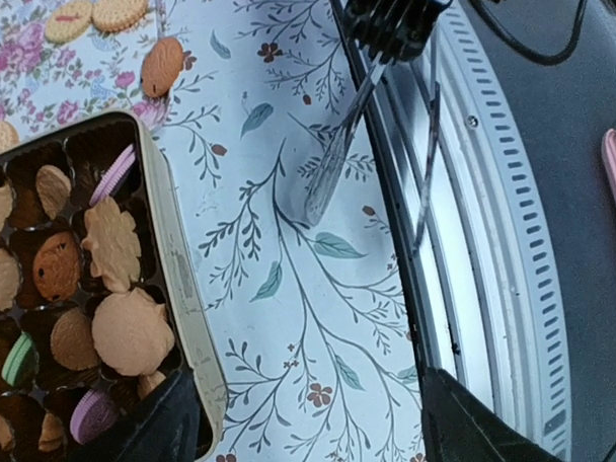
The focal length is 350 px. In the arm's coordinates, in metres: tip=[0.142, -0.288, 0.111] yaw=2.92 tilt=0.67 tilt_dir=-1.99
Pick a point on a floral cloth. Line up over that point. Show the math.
Floral cloth: at (306, 310)
Where the gripper would land: (284, 338)
Gap right in the image ≈ 0.013 m
Gap up in the image ≈ 0.016 m
Image right, in the arm's axes = (cos(yaw), sin(yaw)) = (cos(2.92), sin(2.92)) = (-0.976, 0.220)
Image up, in the arm's axes = (-sin(yaw), cos(yaw)) = (-0.220, -0.976)
Move = gap right × image right + gap up × image up = 0.013 × (-0.976, 0.220) + 0.016 × (-0.220, -0.976) = (-0.016, -0.013) m
New position = tip + move = (0.142, -0.288) + (-0.016, -0.013) = (0.126, -0.301) m
Distance to move = √((-0.016)² + (-0.013)²) = 0.021 m
Lined up to begin with (within 0.02 m)? 0.021 ≥ 0.02, so no
